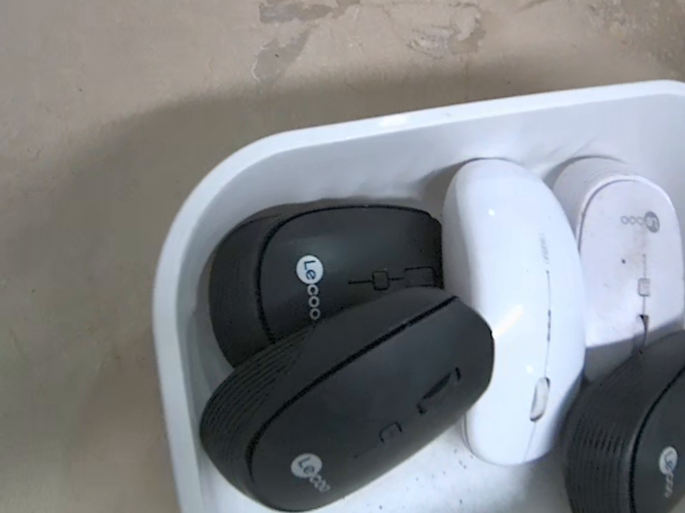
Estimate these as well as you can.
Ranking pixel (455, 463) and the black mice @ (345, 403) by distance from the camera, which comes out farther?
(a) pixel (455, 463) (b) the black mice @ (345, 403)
a
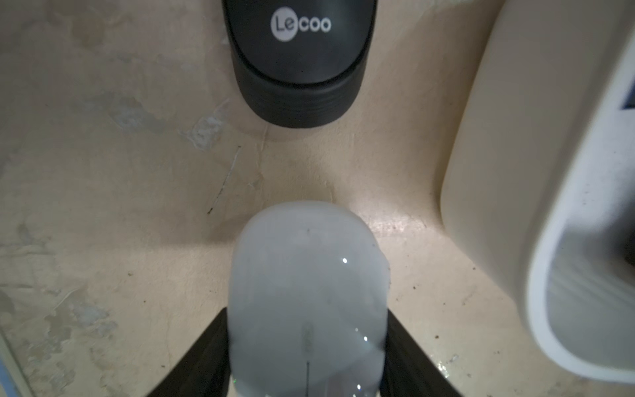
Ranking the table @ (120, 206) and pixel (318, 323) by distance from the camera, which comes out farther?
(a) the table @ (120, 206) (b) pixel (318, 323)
a
